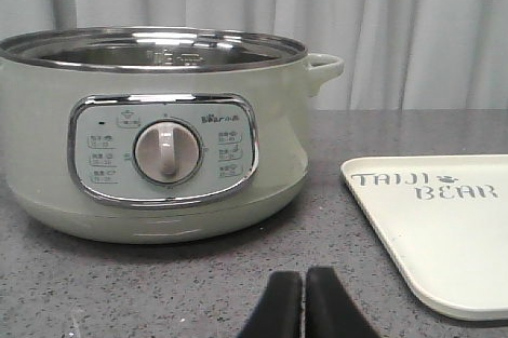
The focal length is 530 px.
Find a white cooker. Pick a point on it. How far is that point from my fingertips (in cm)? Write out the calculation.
Where the fingertips would meet: at (299, 304), depth ≈ 12.0 cm
White cooker: at (149, 134), depth ≈ 33.1 cm
Ahead = object depth − fingertip depth = 33.1 − 12.0 = 21.1 cm
Right of the fingertips ≈ -9.2 cm
Down from the fingertips ≈ -5.3 cm
Total distance = √(ahead² + right² + down²) = √(21.1² + (-9.2)² + (-5.3)²) = 23.6 cm
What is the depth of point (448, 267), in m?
0.38
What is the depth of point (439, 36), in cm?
80.4
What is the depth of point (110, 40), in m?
0.51
